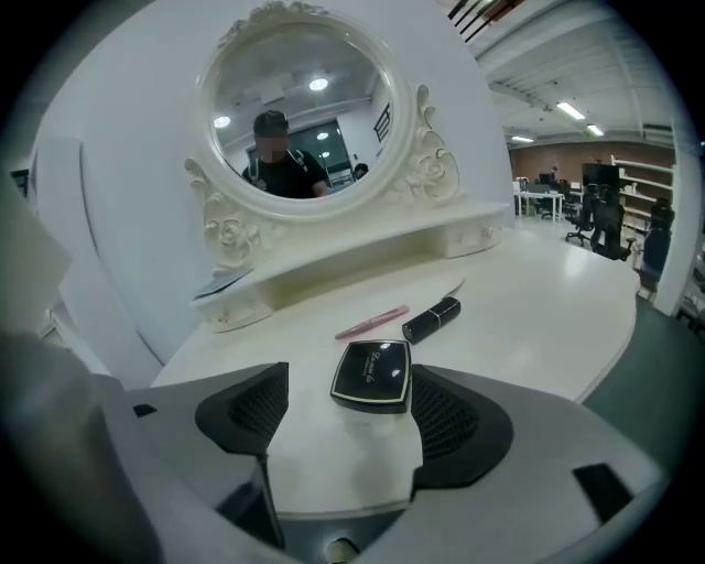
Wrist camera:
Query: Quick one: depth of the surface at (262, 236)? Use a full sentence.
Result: Looking through the camera, the surface at (262, 236) is about 36.1 centimetres away.
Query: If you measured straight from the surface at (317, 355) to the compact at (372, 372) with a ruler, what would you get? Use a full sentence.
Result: In the real scene, the surface at (317, 355) and the compact at (372, 372) are separated by 8.6 centimetres, point to point.
